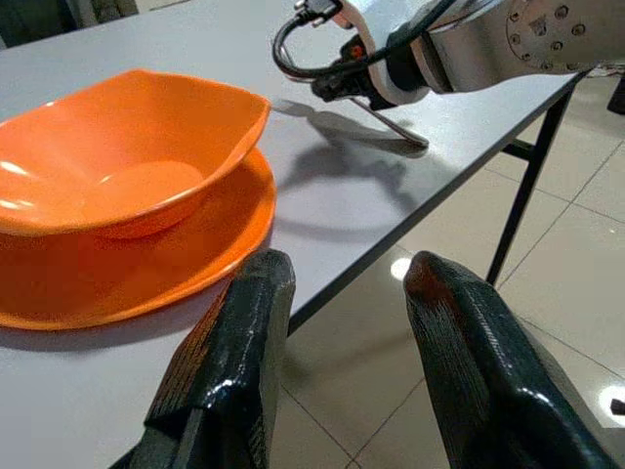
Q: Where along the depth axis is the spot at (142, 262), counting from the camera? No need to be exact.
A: 23 cm
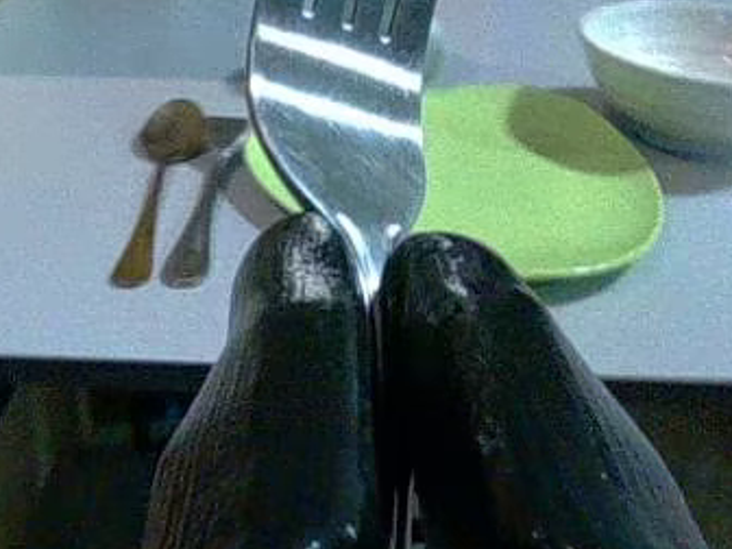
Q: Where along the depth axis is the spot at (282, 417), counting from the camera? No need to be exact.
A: 6 cm
